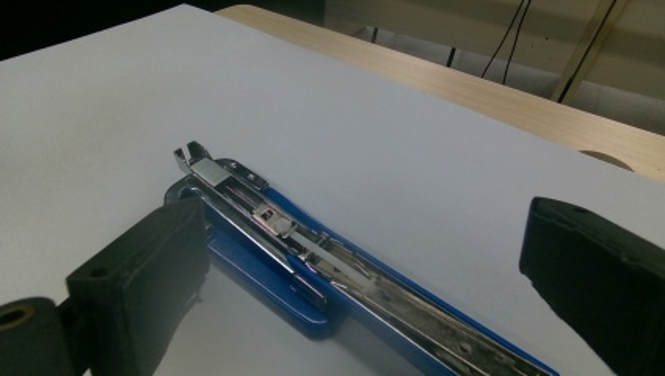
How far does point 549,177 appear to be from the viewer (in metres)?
0.235

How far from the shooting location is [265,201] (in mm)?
182

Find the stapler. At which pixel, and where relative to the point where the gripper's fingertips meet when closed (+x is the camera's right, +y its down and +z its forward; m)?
(314, 259), offset (-0.017, 0.026, 0.043)

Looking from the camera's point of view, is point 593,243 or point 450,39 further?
point 450,39

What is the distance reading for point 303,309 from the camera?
0.529 ft

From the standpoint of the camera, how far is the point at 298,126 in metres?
0.281

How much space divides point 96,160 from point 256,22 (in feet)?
1.082

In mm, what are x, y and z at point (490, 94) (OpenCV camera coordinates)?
(164, -96, 351)

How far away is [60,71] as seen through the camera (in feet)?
1.167

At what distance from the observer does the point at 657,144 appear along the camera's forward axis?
290 mm

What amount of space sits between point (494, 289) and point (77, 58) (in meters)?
0.461

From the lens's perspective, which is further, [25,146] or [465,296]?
[25,146]

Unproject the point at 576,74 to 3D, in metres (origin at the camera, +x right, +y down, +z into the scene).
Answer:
(0.836, -0.387, 1.156)

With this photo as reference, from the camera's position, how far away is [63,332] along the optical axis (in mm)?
53

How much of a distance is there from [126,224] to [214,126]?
0.107 metres

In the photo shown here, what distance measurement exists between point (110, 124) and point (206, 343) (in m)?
0.221

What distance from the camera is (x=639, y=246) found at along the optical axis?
6.7 cm

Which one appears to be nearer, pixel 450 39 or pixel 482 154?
pixel 482 154
